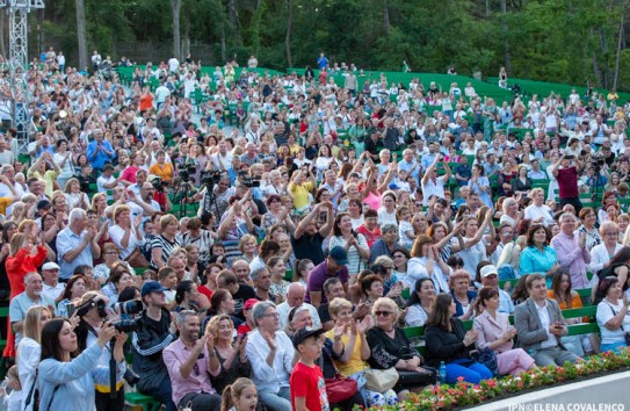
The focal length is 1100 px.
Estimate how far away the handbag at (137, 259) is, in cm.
1282.8
